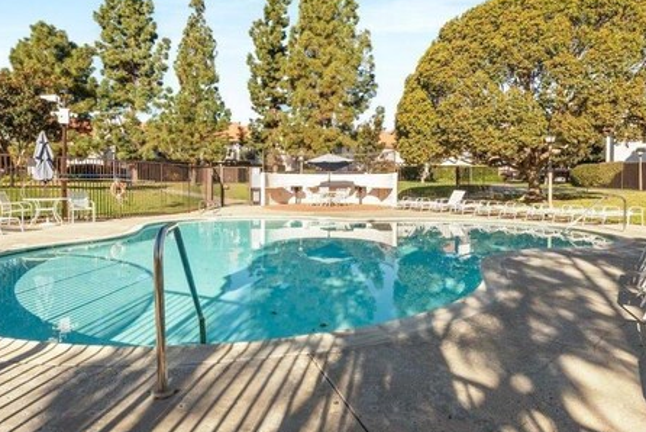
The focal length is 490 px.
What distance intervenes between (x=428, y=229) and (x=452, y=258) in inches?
168

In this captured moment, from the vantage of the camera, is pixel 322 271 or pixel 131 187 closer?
pixel 322 271

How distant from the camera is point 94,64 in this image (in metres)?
34.3

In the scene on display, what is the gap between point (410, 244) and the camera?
13.6 m

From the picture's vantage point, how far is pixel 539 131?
62.8ft

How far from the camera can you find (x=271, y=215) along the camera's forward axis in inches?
735

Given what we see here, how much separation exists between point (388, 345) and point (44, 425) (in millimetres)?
2728

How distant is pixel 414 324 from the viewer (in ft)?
16.8

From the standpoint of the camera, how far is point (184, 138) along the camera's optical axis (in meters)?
32.6

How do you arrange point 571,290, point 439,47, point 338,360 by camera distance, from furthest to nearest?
point 439,47
point 571,290
point 338,360

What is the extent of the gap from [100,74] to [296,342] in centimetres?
3447

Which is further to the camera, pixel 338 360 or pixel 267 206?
pixel 267 206

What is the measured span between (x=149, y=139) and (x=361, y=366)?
3173 centimetres

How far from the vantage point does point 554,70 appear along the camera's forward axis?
62.8ft

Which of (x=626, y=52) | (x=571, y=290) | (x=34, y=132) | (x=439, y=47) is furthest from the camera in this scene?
(x=34, y=132)

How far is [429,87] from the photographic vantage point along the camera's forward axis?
22595mm

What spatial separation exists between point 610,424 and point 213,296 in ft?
21.5

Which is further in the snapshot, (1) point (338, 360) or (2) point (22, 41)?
(2) point (22, 41)

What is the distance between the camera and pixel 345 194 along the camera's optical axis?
24104 millimetres

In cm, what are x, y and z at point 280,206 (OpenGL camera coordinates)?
(-198, 45, -2278)

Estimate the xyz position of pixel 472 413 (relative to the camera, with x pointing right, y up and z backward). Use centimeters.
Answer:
(97, -127, -329)

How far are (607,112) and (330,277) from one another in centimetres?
1442

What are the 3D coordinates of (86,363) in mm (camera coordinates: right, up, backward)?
(-1906, -1179, -3973)
